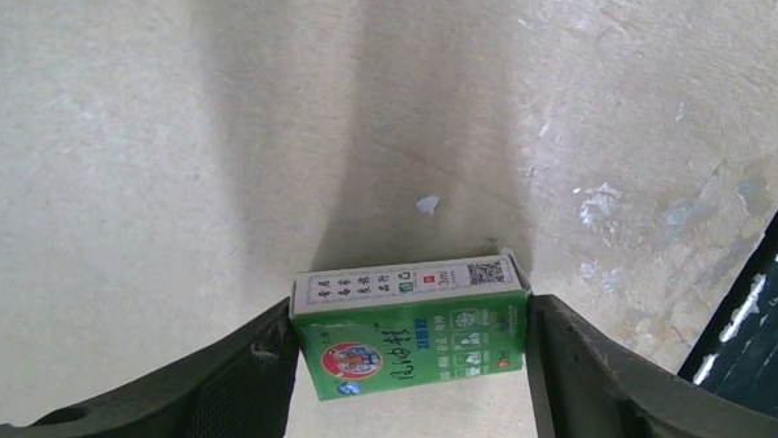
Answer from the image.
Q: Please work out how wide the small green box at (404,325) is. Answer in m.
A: 0.03 m
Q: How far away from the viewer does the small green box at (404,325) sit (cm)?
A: 14 cm
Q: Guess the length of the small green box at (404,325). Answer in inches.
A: 2 in
